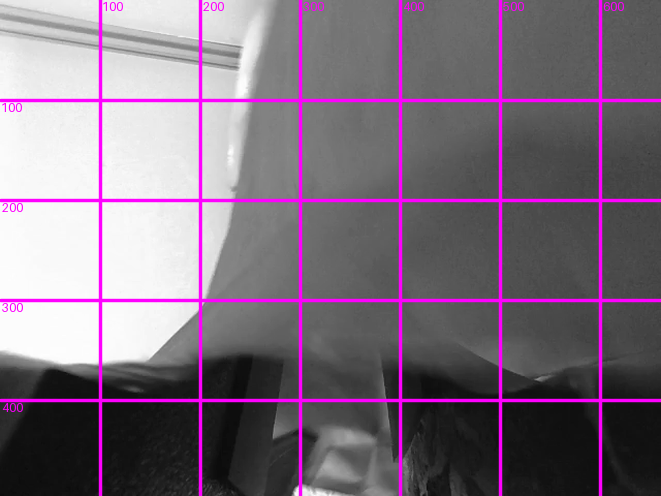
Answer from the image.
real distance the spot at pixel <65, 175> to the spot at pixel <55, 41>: 201 millimeters
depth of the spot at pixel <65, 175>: 612 millimeters
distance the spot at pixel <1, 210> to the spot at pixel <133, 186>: 180 millimeters
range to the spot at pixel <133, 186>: 648 millimeters
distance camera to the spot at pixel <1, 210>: 583 millimeters
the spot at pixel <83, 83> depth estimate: 619 millimeters
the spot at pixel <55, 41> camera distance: 605 millimeters
